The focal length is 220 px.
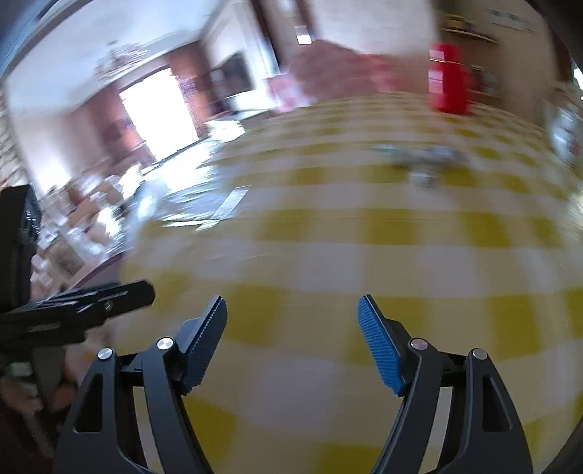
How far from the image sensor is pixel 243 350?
16.4cm

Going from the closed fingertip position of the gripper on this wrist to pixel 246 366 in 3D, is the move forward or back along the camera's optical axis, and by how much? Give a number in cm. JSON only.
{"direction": "forward", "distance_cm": 2.4}

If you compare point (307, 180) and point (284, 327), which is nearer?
point (284, 327)

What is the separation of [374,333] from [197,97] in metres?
5.305

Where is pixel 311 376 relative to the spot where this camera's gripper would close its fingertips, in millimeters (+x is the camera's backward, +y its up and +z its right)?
(-9, -58, 12)

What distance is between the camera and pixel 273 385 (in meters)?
0.139

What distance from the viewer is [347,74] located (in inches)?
38.84

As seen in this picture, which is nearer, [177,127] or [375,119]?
[375,119]

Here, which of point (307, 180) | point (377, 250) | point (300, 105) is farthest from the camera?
point (300, 105)

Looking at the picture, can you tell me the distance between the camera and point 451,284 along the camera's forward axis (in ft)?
0.510

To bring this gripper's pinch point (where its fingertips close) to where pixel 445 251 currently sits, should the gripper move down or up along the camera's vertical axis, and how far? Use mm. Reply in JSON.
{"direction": "up", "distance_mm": 28}

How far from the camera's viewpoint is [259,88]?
8.353 ft

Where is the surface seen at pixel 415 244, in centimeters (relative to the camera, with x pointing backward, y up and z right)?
(-19.7, -0.2, 12.1)

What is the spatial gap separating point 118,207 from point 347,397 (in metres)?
3.494

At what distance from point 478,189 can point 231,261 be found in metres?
0.342

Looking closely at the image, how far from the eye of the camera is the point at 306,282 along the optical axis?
200 millimetres

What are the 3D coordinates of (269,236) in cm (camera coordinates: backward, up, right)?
(-25.8, 0.7, -2.7)

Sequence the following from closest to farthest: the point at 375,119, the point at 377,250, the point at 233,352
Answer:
1. the point at 233,352
2. the point at 377,250
3. the point at 375,119

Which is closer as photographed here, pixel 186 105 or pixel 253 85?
pixel 253 85

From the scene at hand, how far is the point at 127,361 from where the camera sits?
61 millimetres

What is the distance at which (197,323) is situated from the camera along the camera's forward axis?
86 mm

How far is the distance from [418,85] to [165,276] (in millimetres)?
1514

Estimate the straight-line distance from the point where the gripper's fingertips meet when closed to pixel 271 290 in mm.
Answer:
77

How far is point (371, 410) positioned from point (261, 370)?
0.085m

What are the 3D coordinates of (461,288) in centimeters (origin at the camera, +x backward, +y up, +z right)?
(-15.0, -3.9, 14.4)

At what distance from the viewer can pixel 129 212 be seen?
2703 mm

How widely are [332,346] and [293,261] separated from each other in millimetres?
95
